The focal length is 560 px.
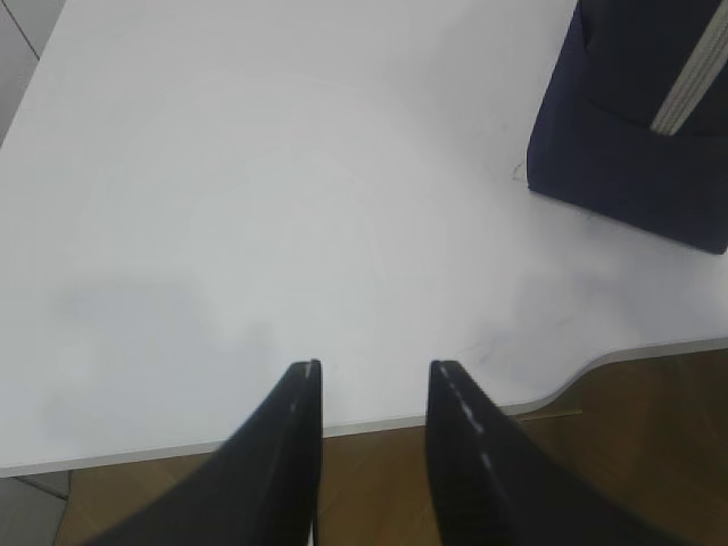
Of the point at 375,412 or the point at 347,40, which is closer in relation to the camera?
the point at 375,412

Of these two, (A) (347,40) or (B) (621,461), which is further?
(B) (621,461)

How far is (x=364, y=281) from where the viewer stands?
1.277 ft

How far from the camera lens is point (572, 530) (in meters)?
0.063

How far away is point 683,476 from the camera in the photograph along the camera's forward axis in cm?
93.8

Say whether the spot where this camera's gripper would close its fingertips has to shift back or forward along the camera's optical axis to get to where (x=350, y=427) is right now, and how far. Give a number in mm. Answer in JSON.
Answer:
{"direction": "forward", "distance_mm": 215}

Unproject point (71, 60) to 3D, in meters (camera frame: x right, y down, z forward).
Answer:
(-0.301, -0.199, 0.580)

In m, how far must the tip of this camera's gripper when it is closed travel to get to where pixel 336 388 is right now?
0.234

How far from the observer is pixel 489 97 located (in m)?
0.481

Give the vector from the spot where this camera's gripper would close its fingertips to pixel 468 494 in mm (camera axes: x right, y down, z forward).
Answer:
(13, 0, -37)

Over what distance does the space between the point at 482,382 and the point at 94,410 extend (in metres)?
0.243

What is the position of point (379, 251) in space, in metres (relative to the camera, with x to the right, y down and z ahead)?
(0.011, -0.002, 0.402)

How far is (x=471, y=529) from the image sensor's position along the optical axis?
0.261 ft

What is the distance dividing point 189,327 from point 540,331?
23.3 cm

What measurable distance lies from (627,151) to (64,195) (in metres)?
0.429

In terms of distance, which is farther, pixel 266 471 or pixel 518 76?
pixel 518 76

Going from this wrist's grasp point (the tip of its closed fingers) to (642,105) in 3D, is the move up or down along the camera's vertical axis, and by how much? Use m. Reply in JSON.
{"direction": "up", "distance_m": 0.120}

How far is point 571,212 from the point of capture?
40.2cm

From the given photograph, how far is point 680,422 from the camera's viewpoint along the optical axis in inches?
38.74

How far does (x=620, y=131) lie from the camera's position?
0.344 metres

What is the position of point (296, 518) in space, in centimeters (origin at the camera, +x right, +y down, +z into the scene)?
(-1.0, 4.1, 8.8)

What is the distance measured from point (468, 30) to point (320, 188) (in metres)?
0.230

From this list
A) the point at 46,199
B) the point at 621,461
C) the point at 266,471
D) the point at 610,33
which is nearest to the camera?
the point at 266,471

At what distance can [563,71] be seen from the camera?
36.0 cm

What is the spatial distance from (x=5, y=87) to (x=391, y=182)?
0.462 meters

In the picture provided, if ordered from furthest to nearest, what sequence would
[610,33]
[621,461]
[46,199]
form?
[621,461], [46,199], [610,33]

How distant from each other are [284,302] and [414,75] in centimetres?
25.1
